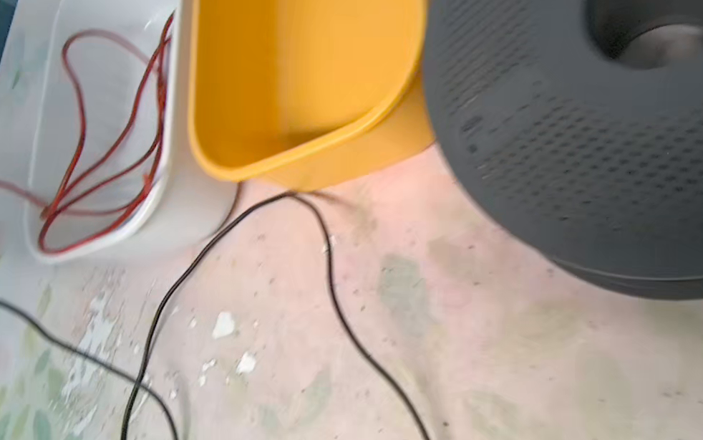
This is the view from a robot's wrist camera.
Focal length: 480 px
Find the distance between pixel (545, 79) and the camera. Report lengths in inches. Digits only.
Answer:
7.1
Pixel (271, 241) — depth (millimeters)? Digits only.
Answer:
354
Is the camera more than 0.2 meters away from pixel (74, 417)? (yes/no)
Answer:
Yes
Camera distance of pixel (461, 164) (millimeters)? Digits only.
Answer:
197
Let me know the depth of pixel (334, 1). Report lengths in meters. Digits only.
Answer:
0.368
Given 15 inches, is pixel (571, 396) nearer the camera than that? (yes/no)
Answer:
Yes
